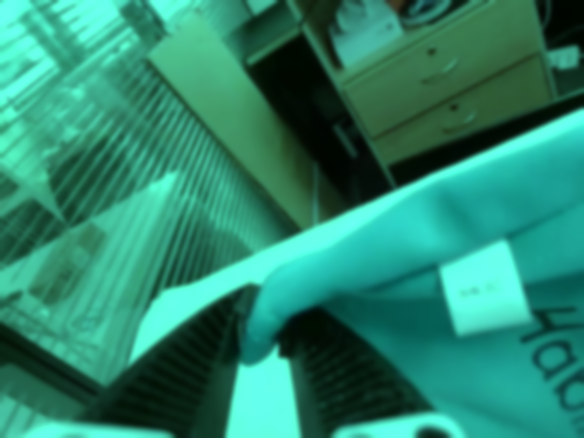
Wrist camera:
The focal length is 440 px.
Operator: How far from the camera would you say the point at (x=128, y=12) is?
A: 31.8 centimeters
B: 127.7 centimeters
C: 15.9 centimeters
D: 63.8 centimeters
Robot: B: 127.7 centimeters
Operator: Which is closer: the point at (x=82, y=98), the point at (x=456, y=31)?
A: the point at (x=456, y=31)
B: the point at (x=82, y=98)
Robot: B: the point at (x=82, y=98)
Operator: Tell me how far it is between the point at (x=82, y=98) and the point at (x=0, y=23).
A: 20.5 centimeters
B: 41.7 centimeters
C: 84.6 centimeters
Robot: A: 20.5 centimeters
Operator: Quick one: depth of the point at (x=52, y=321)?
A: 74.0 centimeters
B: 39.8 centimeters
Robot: A: 74.0 centimeters
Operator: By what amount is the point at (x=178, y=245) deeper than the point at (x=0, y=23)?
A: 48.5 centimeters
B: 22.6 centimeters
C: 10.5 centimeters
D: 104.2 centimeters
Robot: B: 22.6 centimeters
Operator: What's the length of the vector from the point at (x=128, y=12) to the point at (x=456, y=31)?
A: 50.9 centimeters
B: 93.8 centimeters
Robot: B: 93.8 centimeters
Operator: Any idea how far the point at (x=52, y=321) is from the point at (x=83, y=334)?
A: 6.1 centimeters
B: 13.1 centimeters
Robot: A: 6.1 centimeters
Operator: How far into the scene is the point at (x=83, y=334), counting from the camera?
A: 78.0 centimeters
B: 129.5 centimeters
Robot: A: 78.0 centimeters
